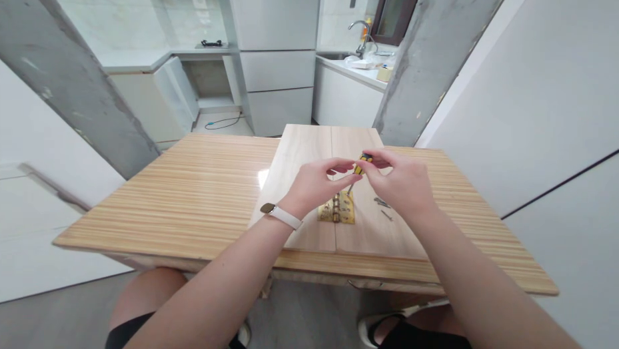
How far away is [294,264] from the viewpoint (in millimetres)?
395

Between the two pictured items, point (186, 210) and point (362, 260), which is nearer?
point (362, 260)

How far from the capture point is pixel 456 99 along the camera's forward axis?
60.6 cm

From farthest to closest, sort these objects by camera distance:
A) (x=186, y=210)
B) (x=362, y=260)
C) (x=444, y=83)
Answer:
(x=444, y=83), (x=186, y=210), (x=362, y=260)

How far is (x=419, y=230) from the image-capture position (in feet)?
0.92

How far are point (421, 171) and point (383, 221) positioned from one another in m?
0.20

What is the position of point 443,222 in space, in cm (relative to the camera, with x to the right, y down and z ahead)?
(16.6, 7.6, 27.6)

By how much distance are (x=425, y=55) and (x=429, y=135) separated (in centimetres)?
33.7

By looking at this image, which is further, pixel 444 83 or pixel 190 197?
pixel 444 83

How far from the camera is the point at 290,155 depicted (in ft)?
1.96

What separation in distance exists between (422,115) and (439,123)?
0.07 metres

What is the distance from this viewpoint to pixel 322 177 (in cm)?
34.8

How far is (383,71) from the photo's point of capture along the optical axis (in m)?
0.94

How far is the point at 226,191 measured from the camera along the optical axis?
49.6cm

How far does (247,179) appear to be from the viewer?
1.725 ft

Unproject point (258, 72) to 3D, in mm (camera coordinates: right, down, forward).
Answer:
(-356, -943, 1325)

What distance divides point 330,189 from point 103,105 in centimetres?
61.5

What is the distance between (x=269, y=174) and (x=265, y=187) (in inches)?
2.02

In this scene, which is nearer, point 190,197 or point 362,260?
point 362,260

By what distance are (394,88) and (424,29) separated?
0.805 feet

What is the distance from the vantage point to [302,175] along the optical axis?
0.35 m

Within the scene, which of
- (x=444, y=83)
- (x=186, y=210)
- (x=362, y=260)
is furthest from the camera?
(x=444, y=83)

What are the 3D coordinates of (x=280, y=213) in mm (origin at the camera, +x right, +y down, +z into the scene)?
(-43, 72, 318)
